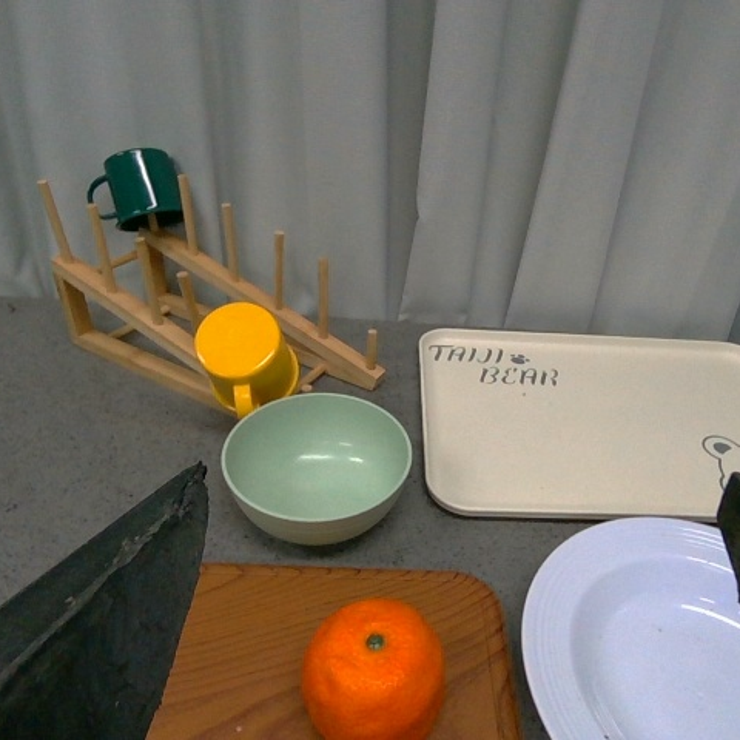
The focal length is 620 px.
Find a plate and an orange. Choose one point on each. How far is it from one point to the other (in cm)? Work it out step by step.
Plate: pixel (646, 648), depth ≈ 39.2 cm
Orange: pixel (372, 669), depth ≈ 29.2 cm
Difference across the image ≈ 17.4 cm
Depth difference = 39.2 - 29.2 = 10.0 cm
Straight-line distance = sqrt(difference across the image^2 + depth difference^2) = sqrt(17.4^2 + 10.0^2) = 20.1 cm
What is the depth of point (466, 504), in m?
0.49
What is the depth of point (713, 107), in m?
0.59
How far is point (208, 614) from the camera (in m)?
0.39
